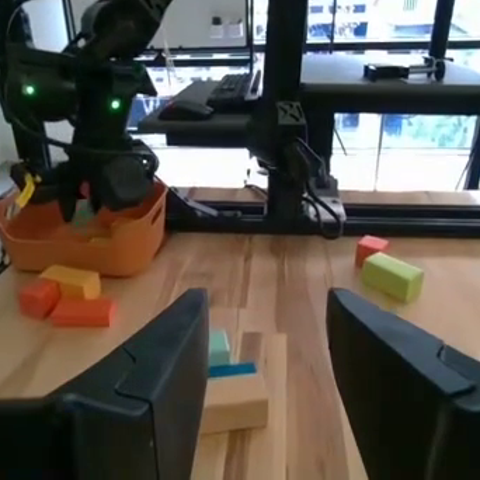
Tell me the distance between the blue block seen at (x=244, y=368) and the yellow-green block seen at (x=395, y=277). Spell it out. two hundred fourteen millimetres
